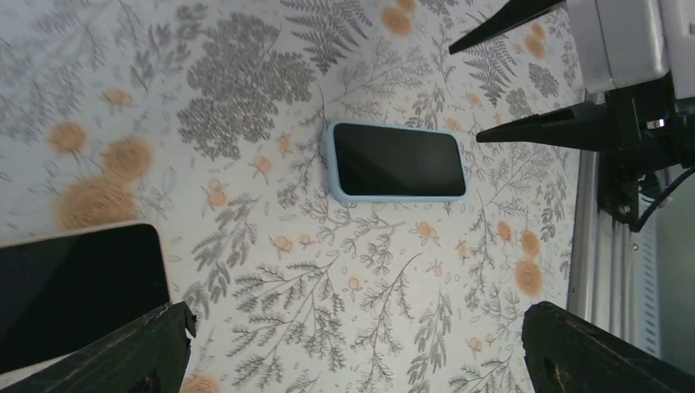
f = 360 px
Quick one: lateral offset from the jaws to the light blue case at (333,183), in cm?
Left by 1.8 cm

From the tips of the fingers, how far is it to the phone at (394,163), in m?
Approximately 0.255 m

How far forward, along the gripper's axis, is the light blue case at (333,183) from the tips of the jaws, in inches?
Approximately 8.4 in

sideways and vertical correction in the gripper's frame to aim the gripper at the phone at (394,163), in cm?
Right by 3.8 cm, then down by 4.4 cm

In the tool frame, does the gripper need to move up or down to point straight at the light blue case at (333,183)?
Down

